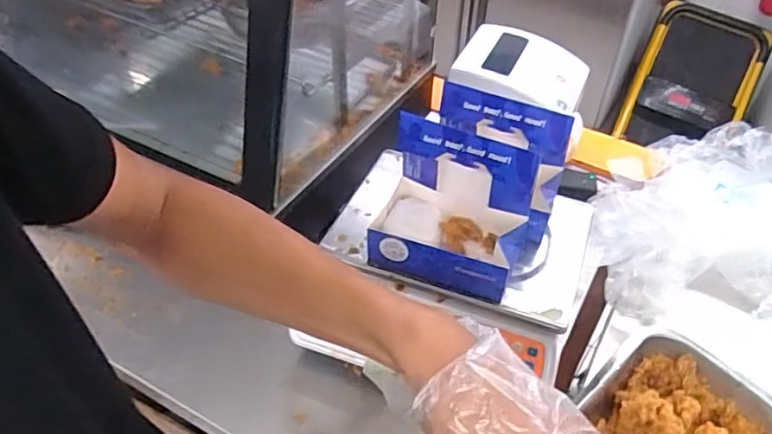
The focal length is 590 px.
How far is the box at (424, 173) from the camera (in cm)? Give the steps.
Edges: (468, 134), (423, 282)
Actual span ≈ 18.6 cm
Span in pixels = √((468 − 423)² + (282 − 134)²) = 155 px
Depth = focal length × actual span / span in pixels = 590 × 18.6 / 155 = 70.8 cm
